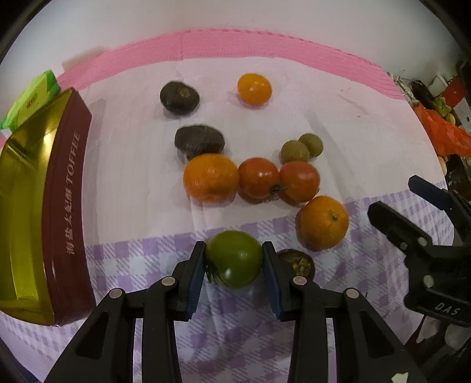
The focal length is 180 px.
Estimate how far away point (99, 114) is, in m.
0.158
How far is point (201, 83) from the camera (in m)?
0.184
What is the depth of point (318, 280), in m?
0.128
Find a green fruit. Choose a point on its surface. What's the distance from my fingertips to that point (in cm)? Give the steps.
Where the fingertips would meet: pixel (233, 247), depth ≈ 13.1 cm
Green fruit: pixel (232, 254), depth ≈ 10.0 cm
Ahead = object depth - fingertip depth = 10.0 - 13.1 = -3.1 cm
Right of the fingertips ≈ 0.0 cm
Down from the fingertips ≈ -0.3 cm
Straight-line distance = √(ahead² + right² + down²) = √((-3.1)² + 0.0² + (-0.3)²) = 3.1 cm
